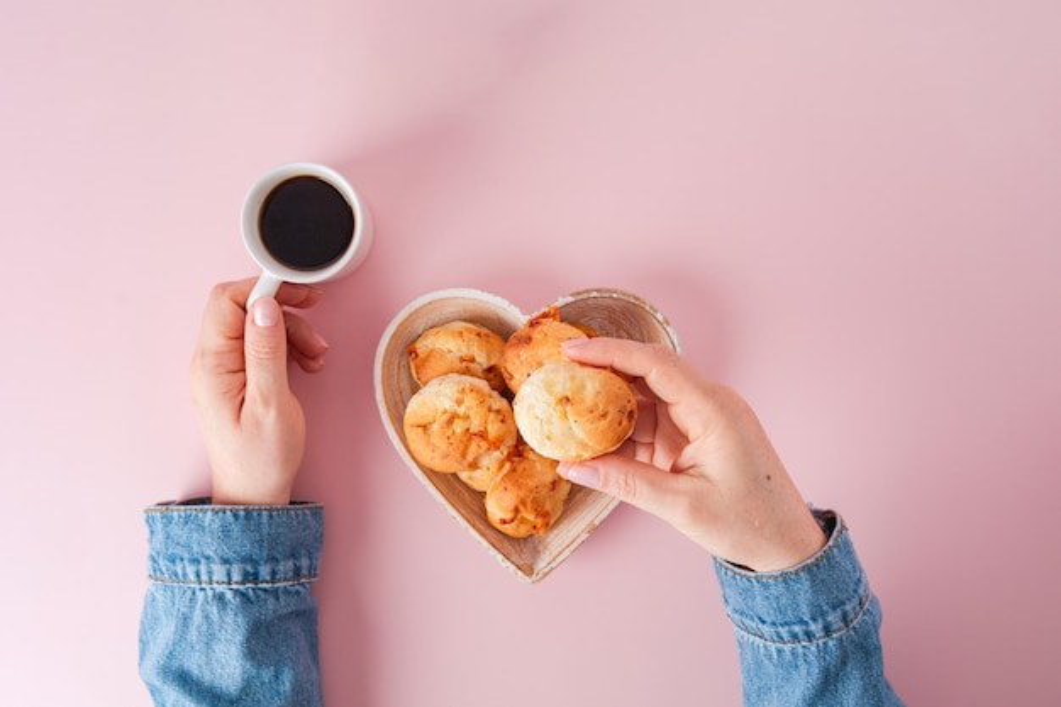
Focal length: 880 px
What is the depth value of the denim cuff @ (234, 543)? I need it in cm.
Depth: 52.2 centimeters.
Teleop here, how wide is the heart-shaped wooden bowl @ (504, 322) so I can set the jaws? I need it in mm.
The heart-shaped wooden bowl @ (504, 322): about 179 millimeters.
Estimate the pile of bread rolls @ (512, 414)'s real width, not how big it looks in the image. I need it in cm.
About 12.2 centimeters, judging by the image.
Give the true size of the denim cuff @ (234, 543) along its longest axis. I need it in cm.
My estimate is 10.4 centimeters.
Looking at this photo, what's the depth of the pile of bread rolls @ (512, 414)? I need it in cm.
About 49.9 centimeters.
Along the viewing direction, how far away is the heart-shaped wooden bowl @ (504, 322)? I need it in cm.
The depth is 52.5 centimeters.
